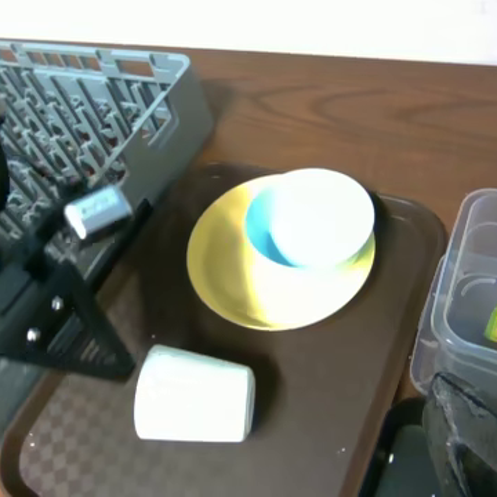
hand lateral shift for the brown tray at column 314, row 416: 9.3 centimeters right
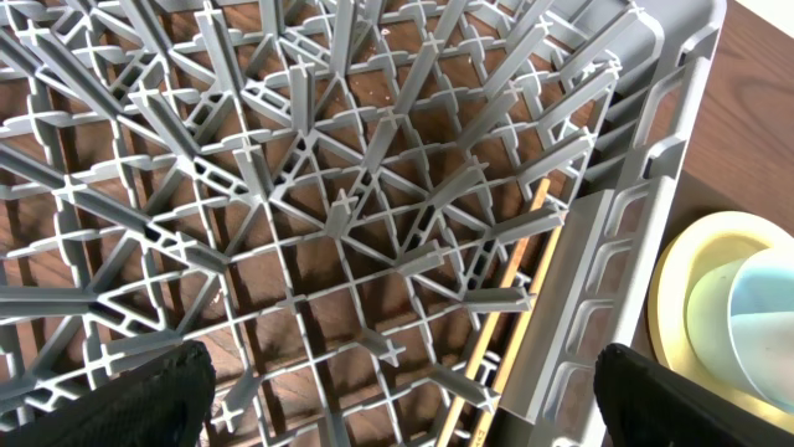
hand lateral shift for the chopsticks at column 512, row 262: 8.1 centimeters right
